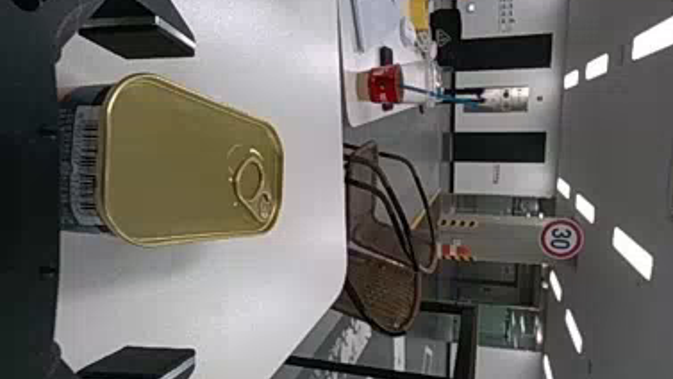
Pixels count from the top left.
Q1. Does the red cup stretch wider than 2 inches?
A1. yes

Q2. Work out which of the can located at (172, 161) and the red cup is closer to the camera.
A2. the can

